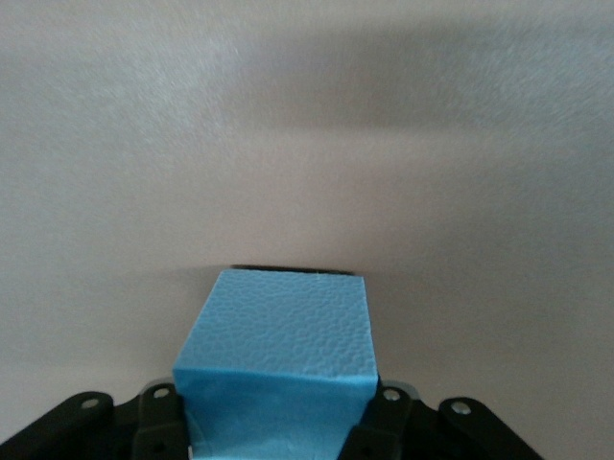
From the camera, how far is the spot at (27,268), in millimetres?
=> 160
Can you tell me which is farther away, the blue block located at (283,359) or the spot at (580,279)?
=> spot at (580,279)
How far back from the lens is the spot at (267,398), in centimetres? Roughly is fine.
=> 11
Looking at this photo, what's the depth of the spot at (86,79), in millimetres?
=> 130
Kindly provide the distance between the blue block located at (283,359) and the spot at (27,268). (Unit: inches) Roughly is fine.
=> 5
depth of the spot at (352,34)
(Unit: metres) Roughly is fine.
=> 0.12
